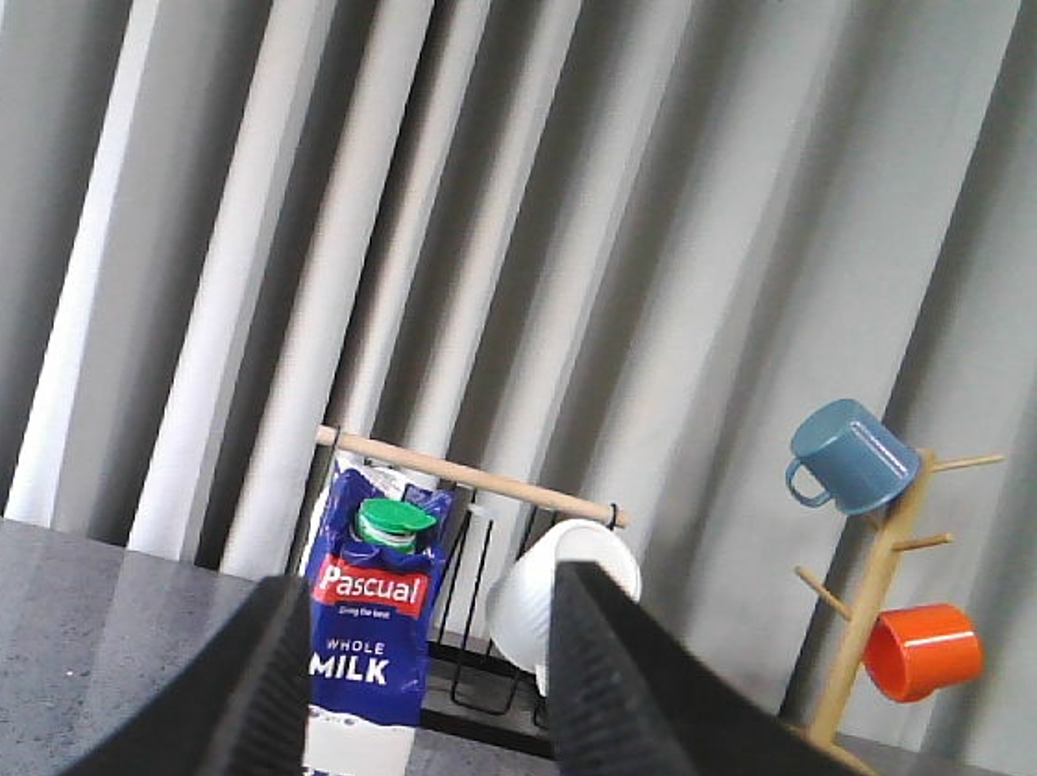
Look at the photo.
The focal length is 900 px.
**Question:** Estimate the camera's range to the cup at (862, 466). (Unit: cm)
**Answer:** 73.6

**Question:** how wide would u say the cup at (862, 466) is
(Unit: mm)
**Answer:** 92

